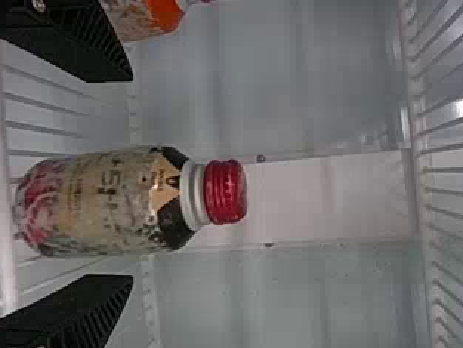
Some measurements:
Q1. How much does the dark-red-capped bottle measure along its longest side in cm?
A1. approximately 13.3 cm

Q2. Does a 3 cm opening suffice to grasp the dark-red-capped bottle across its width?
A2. no

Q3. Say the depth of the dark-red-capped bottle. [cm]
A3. approximately 17.2 cm

